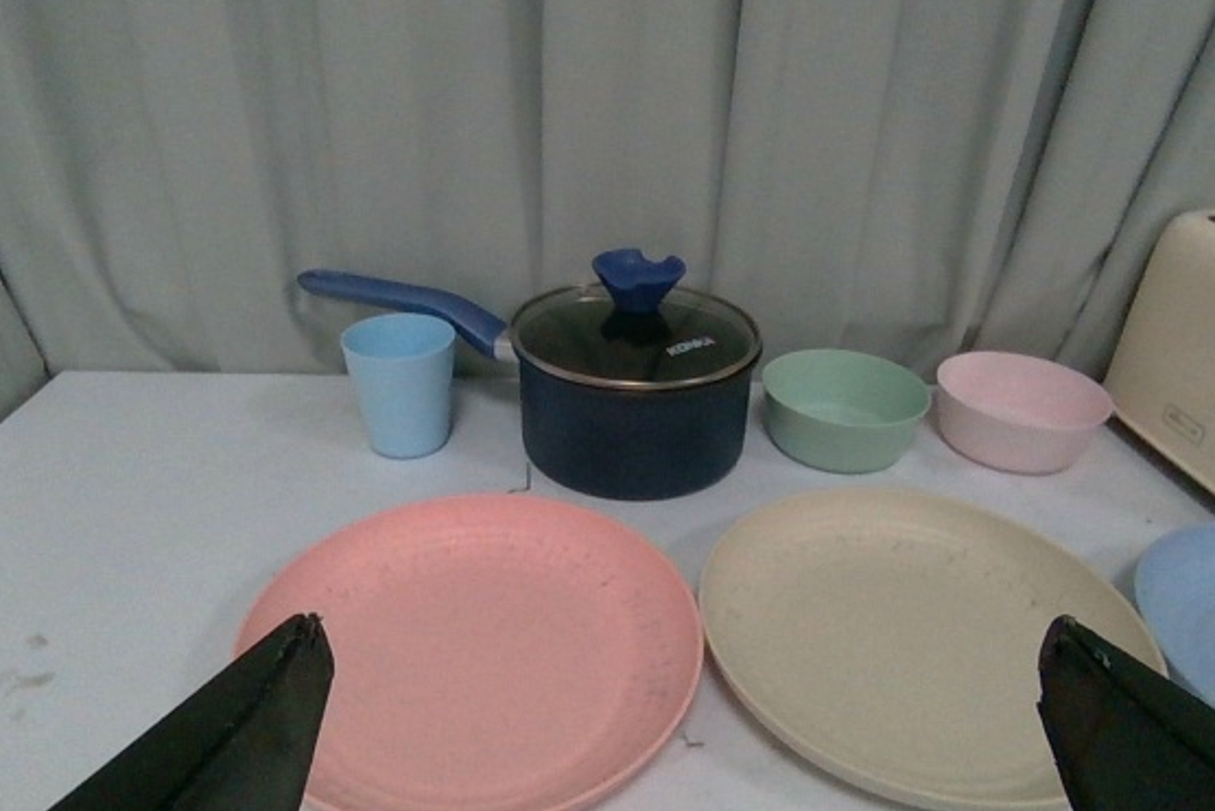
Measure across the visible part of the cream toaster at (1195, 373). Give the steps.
Physical size ≈ 18.8 cm
Edges: (1195, 213), (1195, 479)
Apparent size = 479 - 213 = 266 px
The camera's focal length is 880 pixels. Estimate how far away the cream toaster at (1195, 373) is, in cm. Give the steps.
Distance from the camera = focal length * physical size / apparent size = 880 * 18.8 / 266 = 62.2 cm
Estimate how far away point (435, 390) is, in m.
0.592
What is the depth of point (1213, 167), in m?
0.607
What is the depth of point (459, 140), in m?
0.592
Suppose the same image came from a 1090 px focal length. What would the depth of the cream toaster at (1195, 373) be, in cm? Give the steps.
Distance from the camera = focal length * physical size / apparent size = 1090 * 18.8 / 266 = 77.0 cm
